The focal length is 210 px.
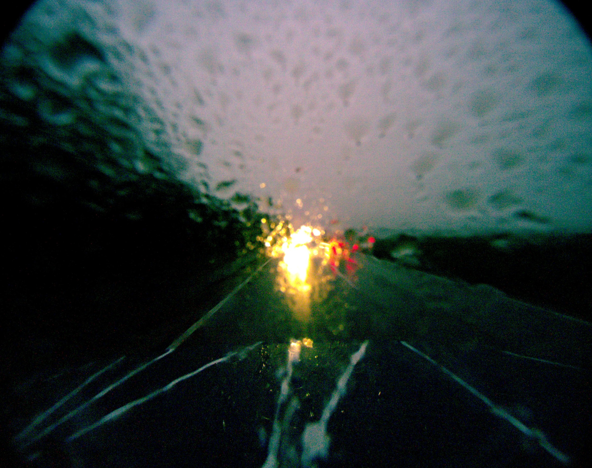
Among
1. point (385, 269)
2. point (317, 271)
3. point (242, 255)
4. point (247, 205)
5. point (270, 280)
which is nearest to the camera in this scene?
point (270, 280)

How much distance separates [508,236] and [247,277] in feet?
27.0

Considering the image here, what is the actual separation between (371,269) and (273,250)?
1484 centimetres

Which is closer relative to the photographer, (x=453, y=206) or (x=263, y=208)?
(x=453, y=206)

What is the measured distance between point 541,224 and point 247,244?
101 ft

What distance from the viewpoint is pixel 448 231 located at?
7.66 ft

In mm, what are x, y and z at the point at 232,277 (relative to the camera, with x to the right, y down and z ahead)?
(-2916, 1822, 9315)

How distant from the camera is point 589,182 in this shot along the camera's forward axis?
1.29 m

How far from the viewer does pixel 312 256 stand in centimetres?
1529

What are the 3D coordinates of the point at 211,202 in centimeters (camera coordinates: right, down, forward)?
(-841, -331, 2036)

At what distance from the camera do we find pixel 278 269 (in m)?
10.1

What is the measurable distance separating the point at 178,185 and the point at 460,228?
492 inches

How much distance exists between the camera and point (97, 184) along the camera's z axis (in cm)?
621

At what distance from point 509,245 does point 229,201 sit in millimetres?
50650

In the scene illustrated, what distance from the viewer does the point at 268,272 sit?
9.16 meters

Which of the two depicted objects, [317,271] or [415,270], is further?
[415,270]

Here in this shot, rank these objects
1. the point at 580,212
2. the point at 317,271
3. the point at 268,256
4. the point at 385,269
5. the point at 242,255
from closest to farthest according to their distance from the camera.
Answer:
the point at 580,212, the point at 317,271, the point at 385,269, the point at 268,256, the point at 242,255

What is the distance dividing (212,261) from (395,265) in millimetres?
12624

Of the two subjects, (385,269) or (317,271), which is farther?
(385,269)

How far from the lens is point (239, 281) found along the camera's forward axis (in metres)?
7.95

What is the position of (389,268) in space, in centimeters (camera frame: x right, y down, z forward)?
(468, 162, 1050)

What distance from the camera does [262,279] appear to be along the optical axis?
783cm

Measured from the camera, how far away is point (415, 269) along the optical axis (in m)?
10.7
